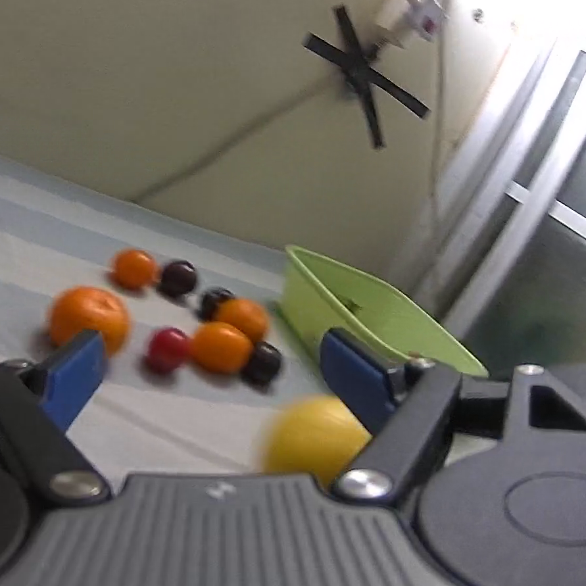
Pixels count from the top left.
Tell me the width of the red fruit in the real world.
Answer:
0.9 inches.
